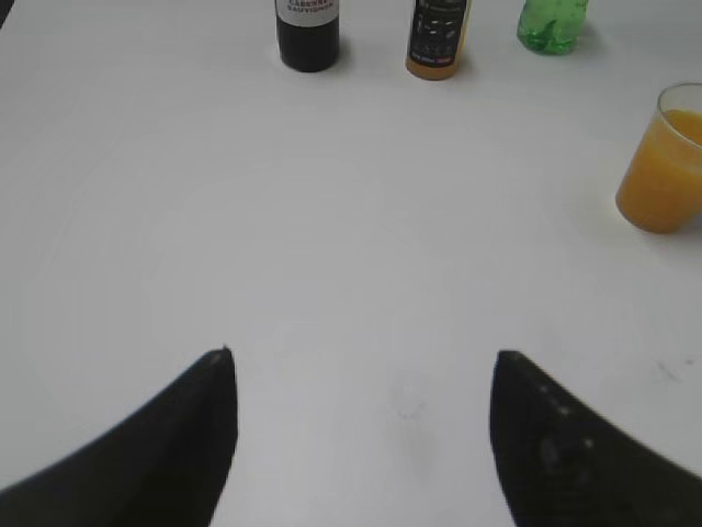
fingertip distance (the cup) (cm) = 35.3
